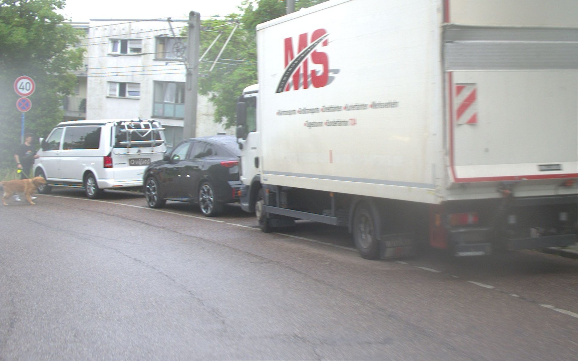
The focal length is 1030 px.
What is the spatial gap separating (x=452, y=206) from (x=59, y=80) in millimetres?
23571

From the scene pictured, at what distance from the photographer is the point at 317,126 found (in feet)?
46.9

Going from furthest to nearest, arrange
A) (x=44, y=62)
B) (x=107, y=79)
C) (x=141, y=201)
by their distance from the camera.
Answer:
(x=107, y=79)
(x=44, y=62)
(x=141, y=201)

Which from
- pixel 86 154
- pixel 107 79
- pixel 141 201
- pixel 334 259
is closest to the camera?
pixel 334 259

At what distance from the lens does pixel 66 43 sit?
31.4m

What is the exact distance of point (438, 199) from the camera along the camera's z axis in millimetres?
11096

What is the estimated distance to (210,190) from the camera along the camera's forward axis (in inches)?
815

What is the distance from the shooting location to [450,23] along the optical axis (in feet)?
34.4

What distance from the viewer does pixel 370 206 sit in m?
13.2

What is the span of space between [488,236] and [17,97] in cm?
2294

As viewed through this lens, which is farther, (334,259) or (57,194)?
(57,194)

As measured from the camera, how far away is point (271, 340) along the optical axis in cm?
824

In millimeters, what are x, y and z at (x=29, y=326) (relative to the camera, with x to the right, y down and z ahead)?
(-2253, 1298, 9008)

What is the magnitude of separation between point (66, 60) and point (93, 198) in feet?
24.2

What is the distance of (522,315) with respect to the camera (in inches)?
361

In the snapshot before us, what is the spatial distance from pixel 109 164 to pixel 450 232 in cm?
1475

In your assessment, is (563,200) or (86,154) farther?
(86,154)

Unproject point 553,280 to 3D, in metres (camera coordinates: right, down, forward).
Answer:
(2.92, 1.12, 11.30)

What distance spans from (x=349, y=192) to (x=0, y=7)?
20.0 metres

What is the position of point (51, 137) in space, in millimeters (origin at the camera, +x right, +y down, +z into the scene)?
(-6311, -1050, 27700)

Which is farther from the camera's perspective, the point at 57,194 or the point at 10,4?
the point at 10,4

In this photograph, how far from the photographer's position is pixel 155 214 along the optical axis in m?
21.3

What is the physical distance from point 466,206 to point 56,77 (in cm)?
2294
